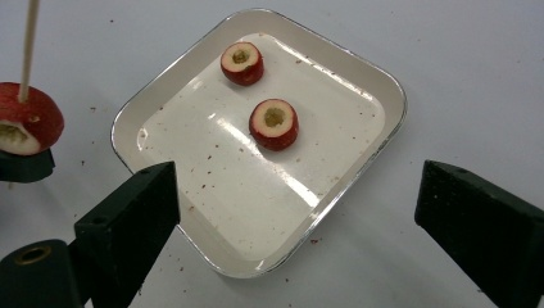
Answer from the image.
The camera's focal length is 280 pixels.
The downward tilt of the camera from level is 64 deg.
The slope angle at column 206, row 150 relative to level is 1 deg.
